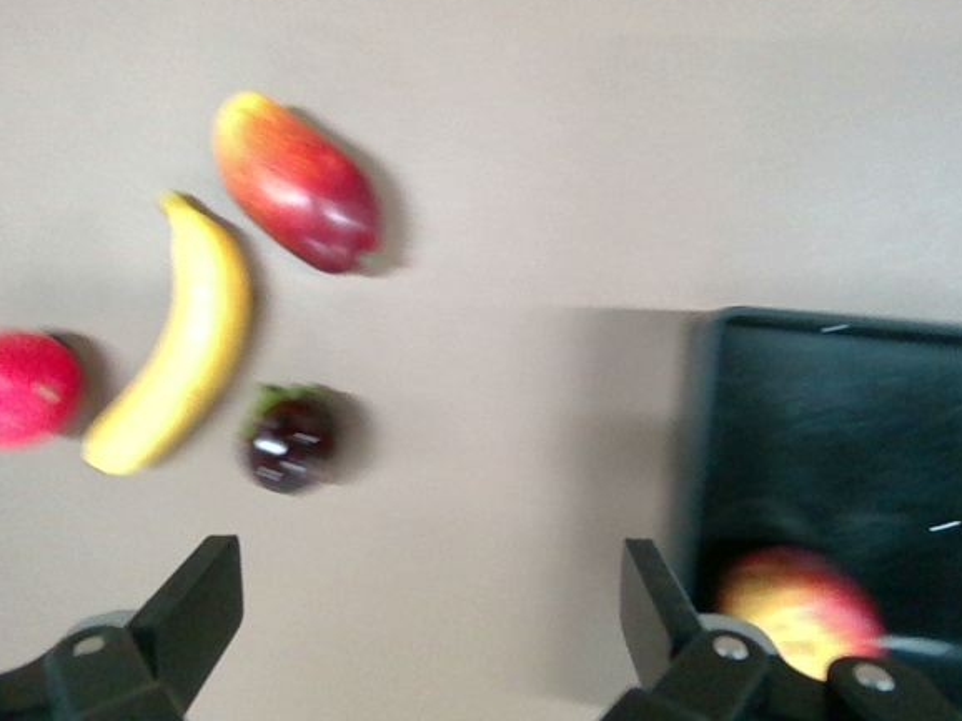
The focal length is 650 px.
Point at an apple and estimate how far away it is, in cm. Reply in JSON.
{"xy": [9, 383], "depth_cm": 39.1}
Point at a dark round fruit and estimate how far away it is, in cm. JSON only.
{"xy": [290, 445], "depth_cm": 36.9}
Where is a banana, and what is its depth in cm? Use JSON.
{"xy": [187, 372], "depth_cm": 39.2}
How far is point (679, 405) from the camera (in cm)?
37.8
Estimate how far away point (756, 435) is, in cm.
37.1
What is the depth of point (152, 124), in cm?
42.0
